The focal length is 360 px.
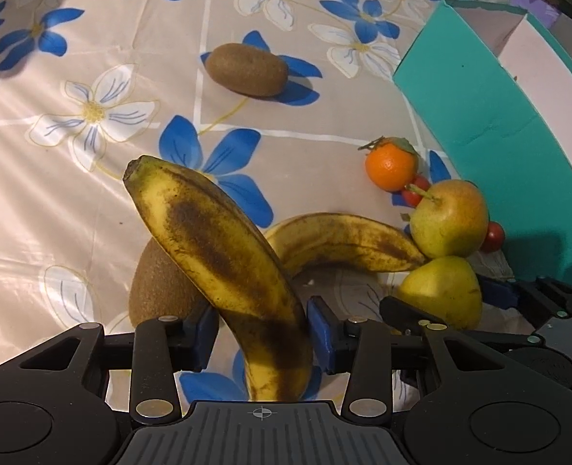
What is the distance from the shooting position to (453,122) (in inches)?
11.64

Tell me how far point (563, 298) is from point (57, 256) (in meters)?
0.333

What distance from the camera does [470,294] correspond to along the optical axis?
0.682 ft

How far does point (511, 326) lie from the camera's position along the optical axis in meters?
0.276

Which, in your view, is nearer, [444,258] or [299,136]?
[444,258]

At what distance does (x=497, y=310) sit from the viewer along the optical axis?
10.89 inches

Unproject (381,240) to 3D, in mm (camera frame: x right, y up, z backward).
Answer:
(63, -6, -235)

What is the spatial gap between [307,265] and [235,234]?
0.358 feet

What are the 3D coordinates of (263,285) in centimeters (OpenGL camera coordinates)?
(-0.8, -1.9, -12.6)

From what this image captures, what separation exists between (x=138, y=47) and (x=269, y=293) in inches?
10.94

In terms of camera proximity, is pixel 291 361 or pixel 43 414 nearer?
pixel 43 414

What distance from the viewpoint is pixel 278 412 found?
0.205 ft

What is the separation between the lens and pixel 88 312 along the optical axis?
0.667 feet

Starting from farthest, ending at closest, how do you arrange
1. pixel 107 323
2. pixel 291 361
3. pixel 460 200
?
pixel 460 200, pixel 107 323, pixel 291 361

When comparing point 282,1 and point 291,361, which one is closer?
point 291,361

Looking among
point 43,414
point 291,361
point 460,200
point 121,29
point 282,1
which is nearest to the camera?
point 43,414

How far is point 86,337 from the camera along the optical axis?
0.085m

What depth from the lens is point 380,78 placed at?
1.098ft

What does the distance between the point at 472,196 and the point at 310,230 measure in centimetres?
11.7

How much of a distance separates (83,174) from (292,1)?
0.296 metres

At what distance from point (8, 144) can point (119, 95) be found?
104 mm

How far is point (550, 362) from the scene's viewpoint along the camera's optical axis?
128mm

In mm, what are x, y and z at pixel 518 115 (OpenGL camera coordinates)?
(185, 88, -231)
